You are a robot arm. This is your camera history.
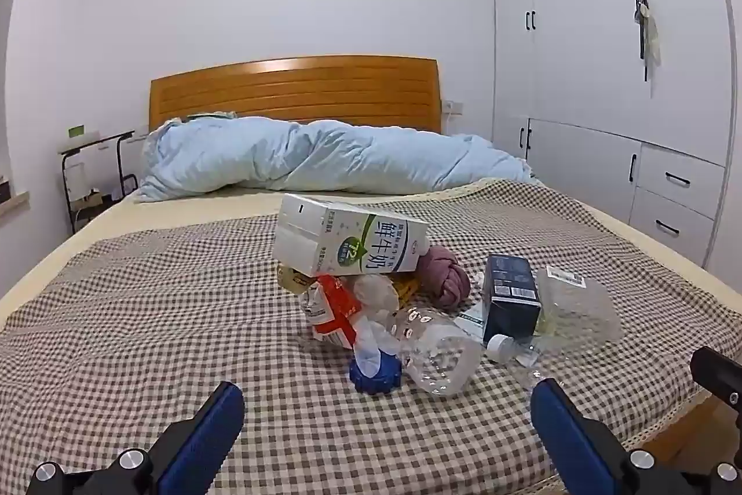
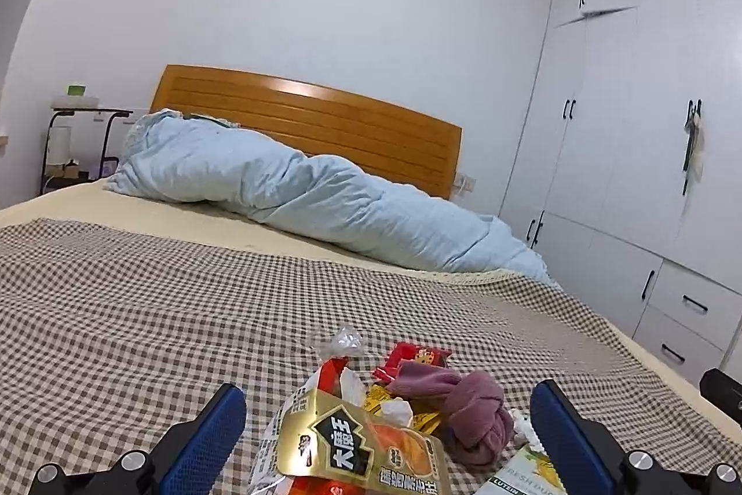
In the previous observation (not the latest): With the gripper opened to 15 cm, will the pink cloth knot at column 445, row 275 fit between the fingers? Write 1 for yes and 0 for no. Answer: 1
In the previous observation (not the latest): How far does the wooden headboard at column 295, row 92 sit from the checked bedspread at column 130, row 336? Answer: Approximately 175.1 cm.
